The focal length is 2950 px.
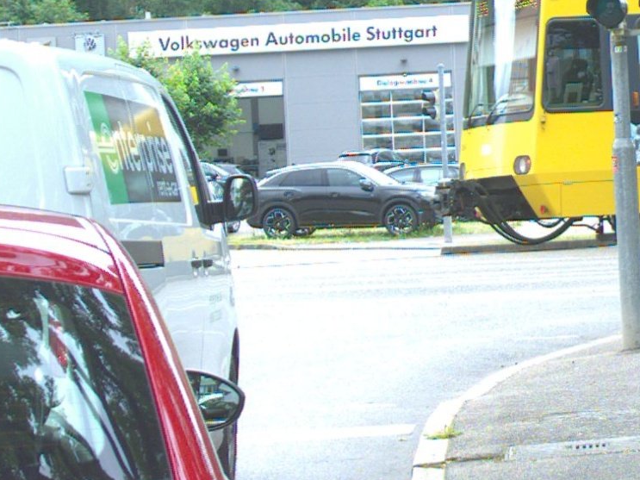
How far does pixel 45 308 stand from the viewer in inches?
183

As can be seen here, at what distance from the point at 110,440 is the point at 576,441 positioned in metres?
9.49

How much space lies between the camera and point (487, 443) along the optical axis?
14335 millimetres

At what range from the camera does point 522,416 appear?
607 inches

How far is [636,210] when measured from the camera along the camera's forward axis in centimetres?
3675

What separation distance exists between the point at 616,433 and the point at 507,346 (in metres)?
7.43

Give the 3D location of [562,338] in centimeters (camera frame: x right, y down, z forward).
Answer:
(185, 74, 2238)

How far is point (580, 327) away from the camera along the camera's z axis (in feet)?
76.1

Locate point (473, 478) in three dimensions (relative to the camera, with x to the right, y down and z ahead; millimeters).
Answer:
(694, 1074, 13357)

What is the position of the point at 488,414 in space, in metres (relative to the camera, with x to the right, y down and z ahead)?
(0.91, 0.94, 16.00)

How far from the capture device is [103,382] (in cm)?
453

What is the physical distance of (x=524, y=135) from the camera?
120 feet

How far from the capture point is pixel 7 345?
5.13 m

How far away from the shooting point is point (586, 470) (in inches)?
510
